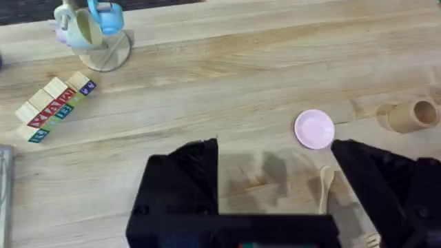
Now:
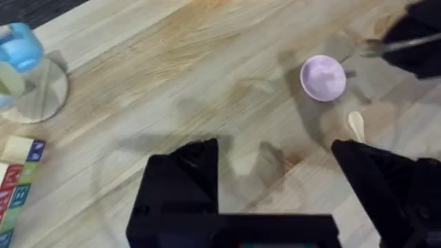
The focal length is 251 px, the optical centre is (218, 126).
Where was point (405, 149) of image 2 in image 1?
hidden
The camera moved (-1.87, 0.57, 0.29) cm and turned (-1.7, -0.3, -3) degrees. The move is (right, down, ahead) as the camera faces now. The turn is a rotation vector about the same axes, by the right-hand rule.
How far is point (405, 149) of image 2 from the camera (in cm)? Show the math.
Match in image 1: hidden, so can't triangulate
Depth ≈ 49.9 cm
